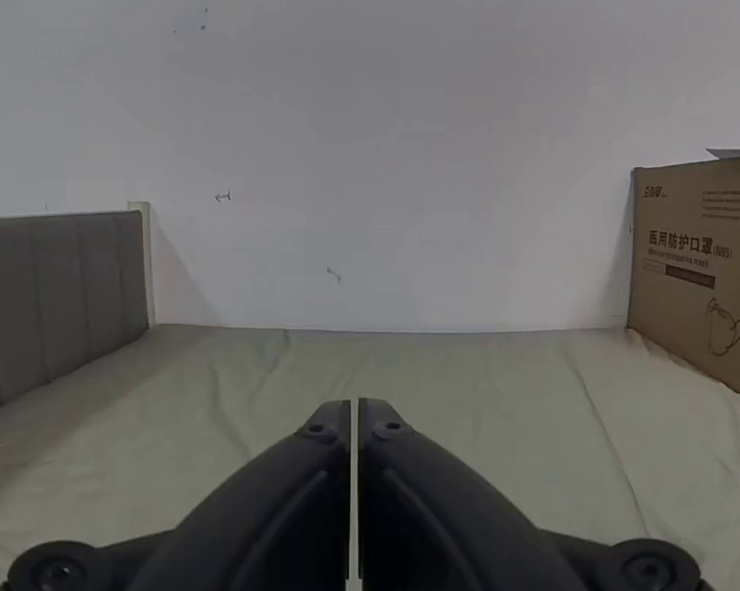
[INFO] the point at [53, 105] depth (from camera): 1114 mm
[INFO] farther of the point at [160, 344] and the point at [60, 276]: The point at [160, 344]
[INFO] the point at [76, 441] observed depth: 549 mm
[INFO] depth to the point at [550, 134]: 1104 mm
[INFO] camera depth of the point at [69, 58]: 1075 mm
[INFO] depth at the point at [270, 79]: 1092 mm
